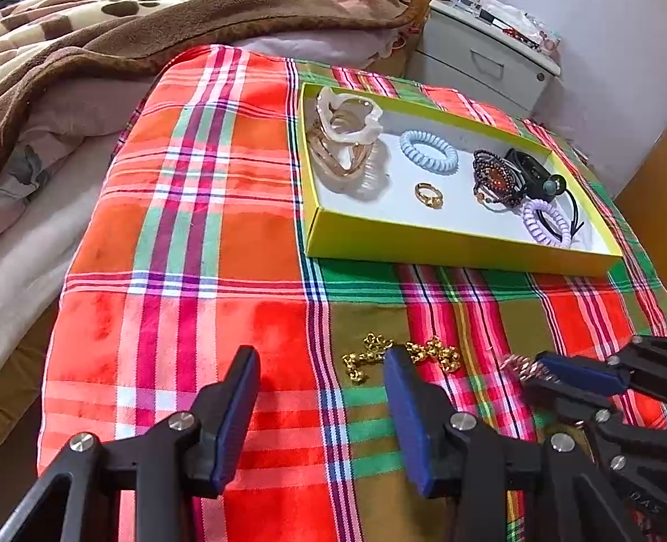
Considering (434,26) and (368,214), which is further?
(434,26)

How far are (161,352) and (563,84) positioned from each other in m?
1.52

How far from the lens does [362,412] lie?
0.460 ft

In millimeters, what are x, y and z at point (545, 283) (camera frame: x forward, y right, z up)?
(227, 160, -10)

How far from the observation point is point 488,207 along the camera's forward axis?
0.838ft

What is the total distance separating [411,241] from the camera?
0.18 meters

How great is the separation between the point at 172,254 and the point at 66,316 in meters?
0.06

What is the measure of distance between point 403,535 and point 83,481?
0.12 metres

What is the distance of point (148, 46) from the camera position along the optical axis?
0.33m

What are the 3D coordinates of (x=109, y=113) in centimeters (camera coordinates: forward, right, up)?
(31.6, -26.2, 18.5)

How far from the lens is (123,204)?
0.553 ft

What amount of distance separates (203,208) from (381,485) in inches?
6.53

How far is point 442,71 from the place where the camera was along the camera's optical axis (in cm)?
83.8

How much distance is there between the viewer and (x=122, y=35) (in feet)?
1.02

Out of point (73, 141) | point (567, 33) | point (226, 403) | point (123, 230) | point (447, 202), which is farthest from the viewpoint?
point (567, 33)

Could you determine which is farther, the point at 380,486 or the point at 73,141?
the point at 73,141

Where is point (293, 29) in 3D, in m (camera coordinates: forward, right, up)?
(0.471, -0.063, 0.399)

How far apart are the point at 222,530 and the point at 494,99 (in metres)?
1.06

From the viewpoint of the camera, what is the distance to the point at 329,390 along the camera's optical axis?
0.466 feet

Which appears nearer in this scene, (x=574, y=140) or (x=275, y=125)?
(x=275, y=125)

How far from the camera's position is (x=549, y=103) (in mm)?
999

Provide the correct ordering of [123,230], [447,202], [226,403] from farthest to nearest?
[447,202], [123,230], [226,403]

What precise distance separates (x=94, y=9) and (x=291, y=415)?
807 millimetres
